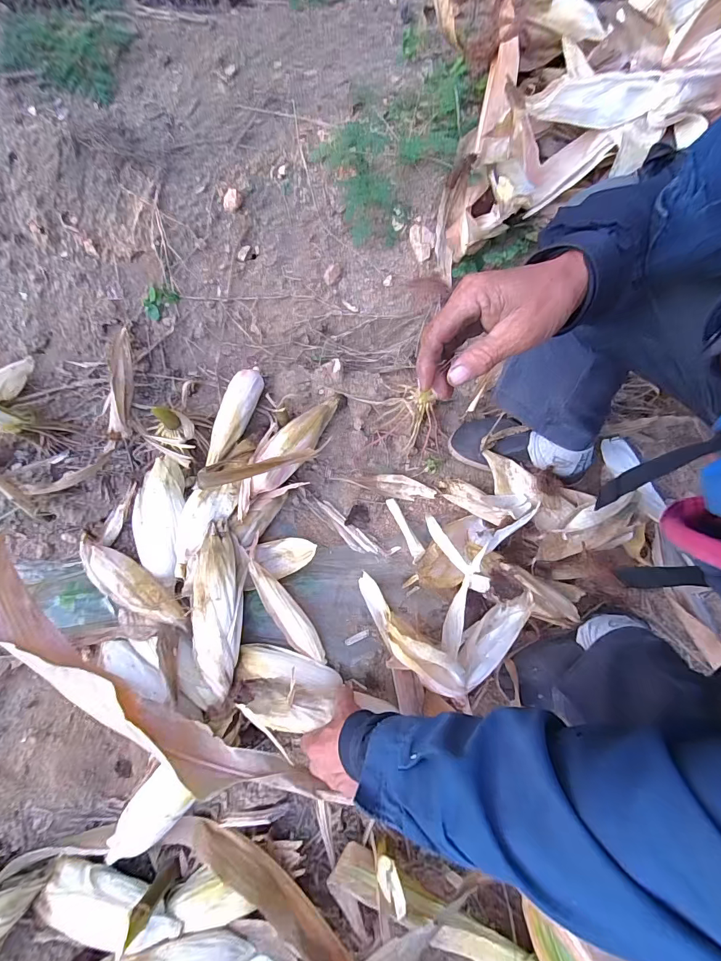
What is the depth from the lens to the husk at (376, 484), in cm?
72.1
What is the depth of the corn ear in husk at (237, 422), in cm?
72.4
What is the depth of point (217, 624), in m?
0.582
